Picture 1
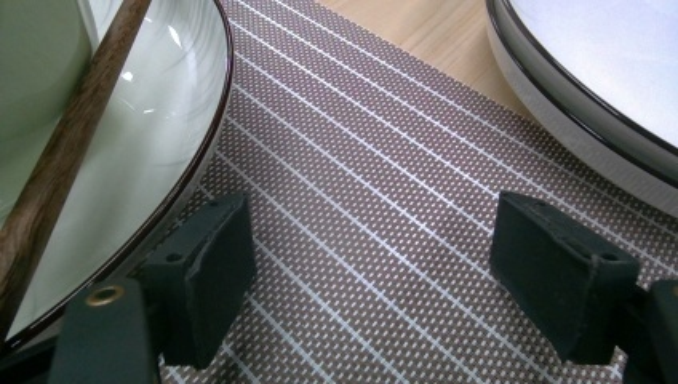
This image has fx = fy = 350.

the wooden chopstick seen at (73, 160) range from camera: 8 centimeters
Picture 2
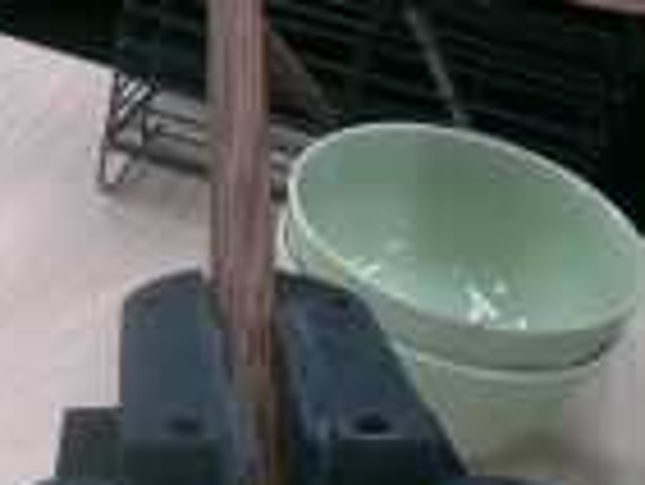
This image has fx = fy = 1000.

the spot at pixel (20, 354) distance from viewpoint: 35 centimeters
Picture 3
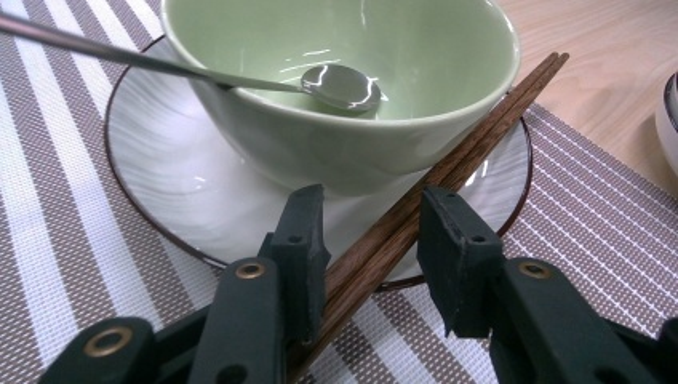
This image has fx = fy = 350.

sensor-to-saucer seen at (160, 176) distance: 14 centimeters
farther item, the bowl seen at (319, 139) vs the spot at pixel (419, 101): the spot at pixel (419, 101)
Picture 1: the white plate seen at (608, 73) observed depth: 13 centimeters
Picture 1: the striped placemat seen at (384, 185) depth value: 12 centimeters
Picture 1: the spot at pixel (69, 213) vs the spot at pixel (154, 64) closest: the spot at pixel (69, 213)
